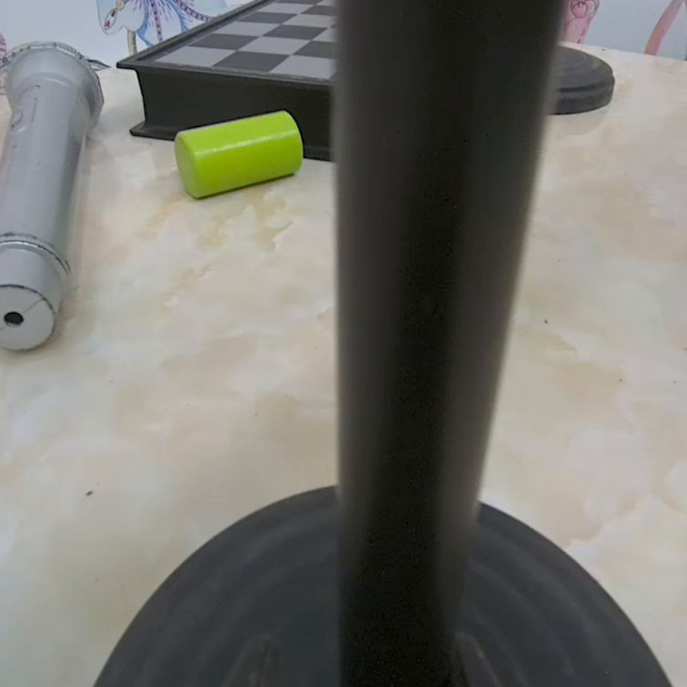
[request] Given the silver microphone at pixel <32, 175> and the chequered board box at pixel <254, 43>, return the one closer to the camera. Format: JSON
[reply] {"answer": "silver microphone"}
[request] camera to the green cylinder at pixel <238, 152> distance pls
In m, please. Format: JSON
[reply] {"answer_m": 0.301}
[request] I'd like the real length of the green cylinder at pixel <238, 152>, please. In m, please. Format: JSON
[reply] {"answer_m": 0.063}
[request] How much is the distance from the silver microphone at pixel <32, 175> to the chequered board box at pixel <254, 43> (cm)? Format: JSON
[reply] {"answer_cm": 19.2}
